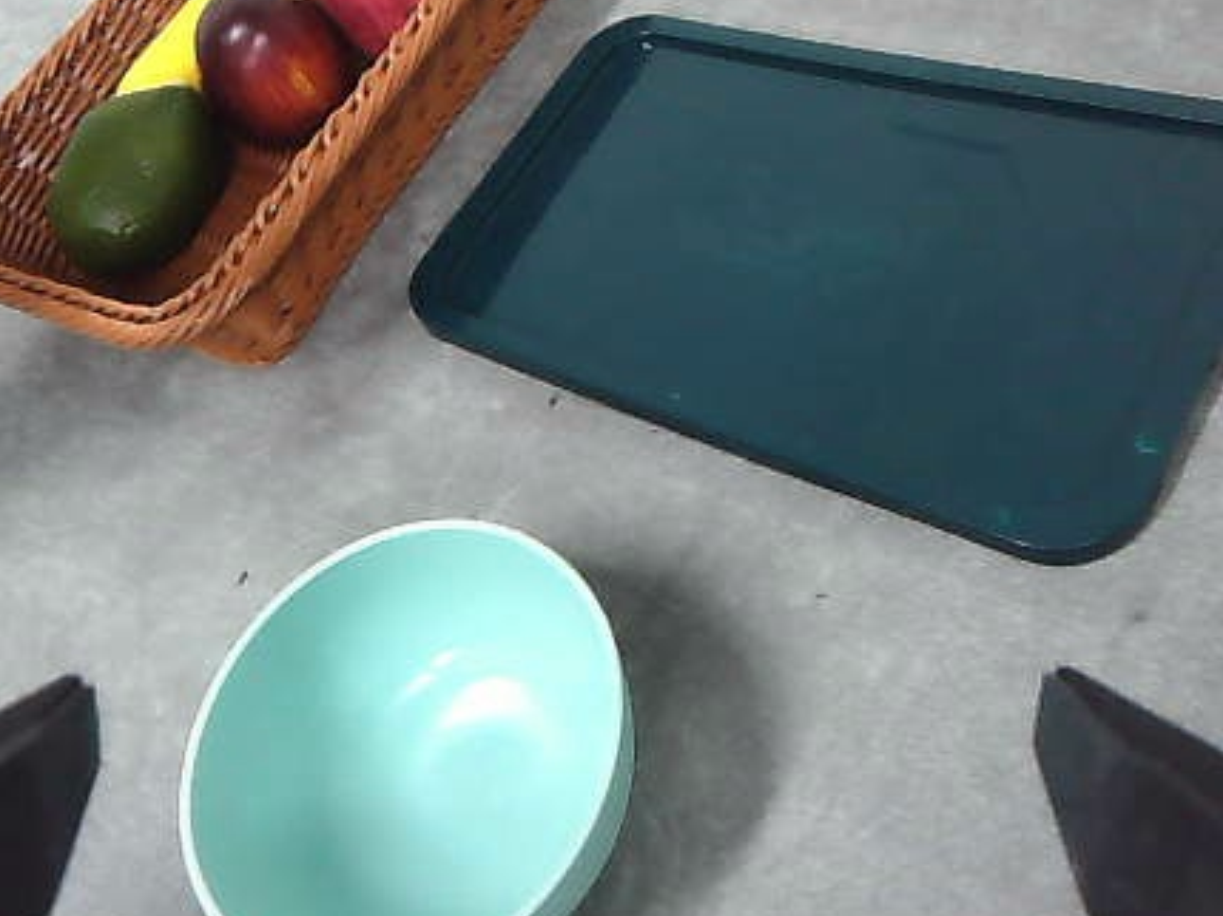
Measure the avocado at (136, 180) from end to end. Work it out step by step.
True span ≈ 7.4 cm
Edges: (51, 223), (219, 139)
Span in pixels = √((219 − 51)² + (223 − 139)²) = 188 px
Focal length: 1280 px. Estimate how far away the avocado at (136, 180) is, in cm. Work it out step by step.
Distance = focal length × true span / span in pixels = 1280 × 7.4 / 188 = 50.4 cm
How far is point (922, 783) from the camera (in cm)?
32.1
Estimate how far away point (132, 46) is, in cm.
57.3
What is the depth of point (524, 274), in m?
0.465
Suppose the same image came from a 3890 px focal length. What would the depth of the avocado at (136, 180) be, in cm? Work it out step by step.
Distance = focal length × true span / span in pixels = 3890 × 7.4 / 188 = 153.1 cm
